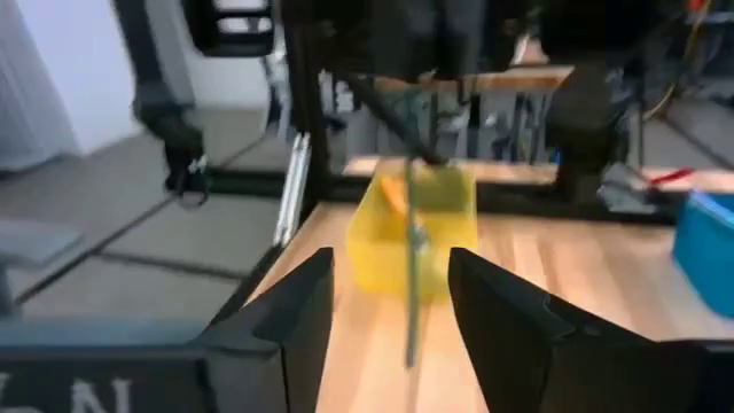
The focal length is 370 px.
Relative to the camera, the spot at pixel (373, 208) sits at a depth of 45.0 centimetres.
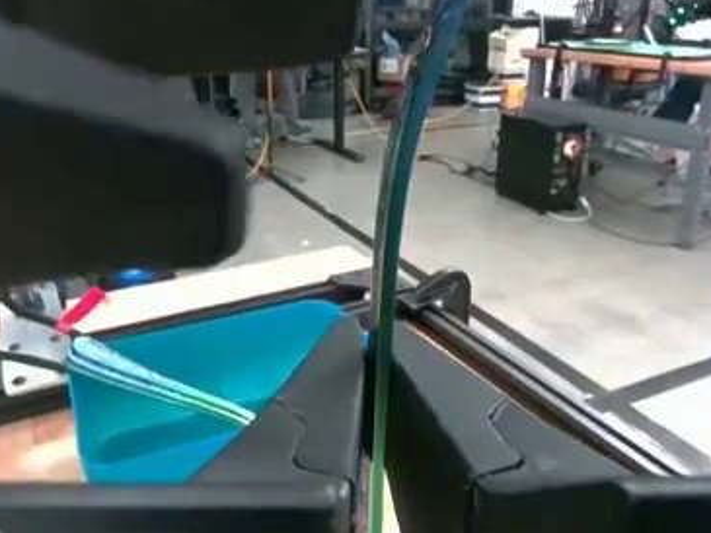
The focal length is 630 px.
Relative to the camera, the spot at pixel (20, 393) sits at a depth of 43.5 centimetres.
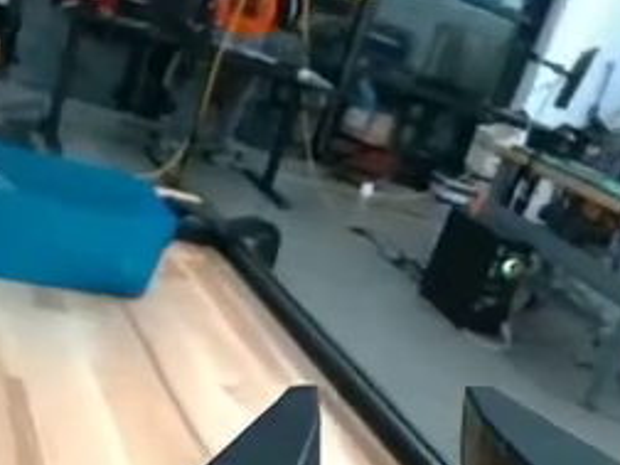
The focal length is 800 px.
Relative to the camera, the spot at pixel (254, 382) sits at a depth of 55.7 centimetres.
